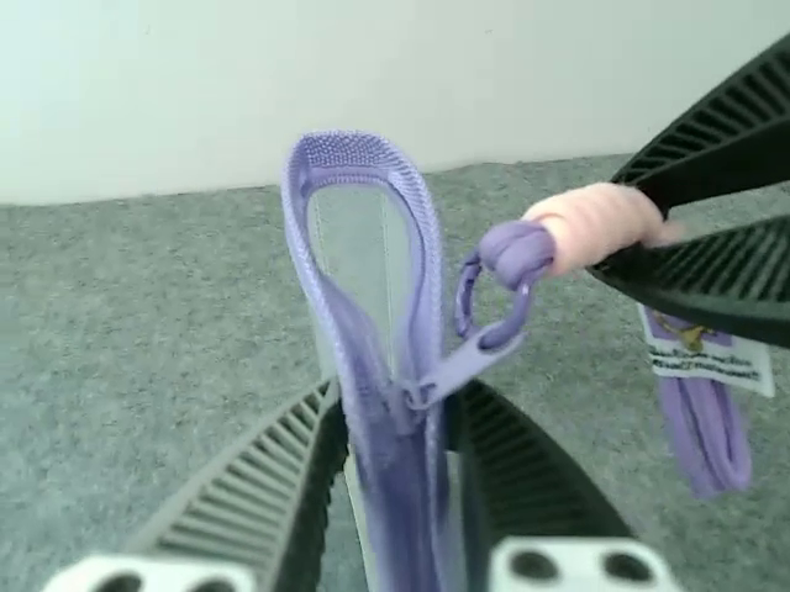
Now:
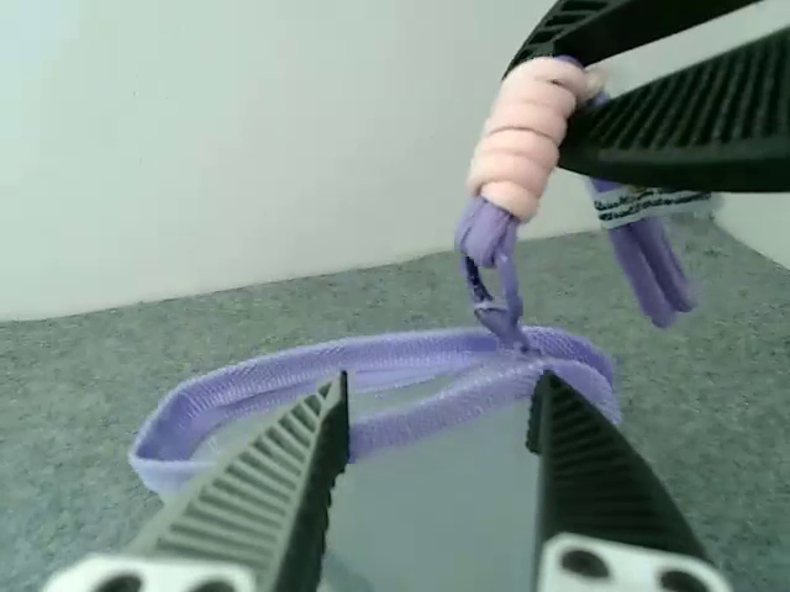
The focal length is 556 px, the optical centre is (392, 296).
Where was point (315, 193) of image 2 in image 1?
[349, 82]
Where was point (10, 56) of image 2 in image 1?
out of view
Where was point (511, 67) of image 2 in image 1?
moved
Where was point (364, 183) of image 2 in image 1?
[406, 74]
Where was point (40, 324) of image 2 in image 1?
[40, 212]
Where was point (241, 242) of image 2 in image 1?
[261, 135]
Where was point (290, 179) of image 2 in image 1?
[321, 63]
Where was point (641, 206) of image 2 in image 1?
moved
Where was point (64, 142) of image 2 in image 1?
[59, 0]
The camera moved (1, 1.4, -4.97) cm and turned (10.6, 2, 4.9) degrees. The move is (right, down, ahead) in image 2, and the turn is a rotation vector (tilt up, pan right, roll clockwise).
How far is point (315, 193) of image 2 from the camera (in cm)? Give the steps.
Same point in image 1: (349, 82)
Lens distortion: small
Without the rotation = (349, 82) rotated by (-10.6, -2, -4.9) degrees = (319, 198)
Shift in y = 198 - 193 = 5 px, too small to triangulate
Depth ≈ 52.6 cm
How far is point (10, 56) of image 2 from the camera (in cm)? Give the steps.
Same point in image 1: out of view, so can't triangulate
Depth ≈ 37.4 cm
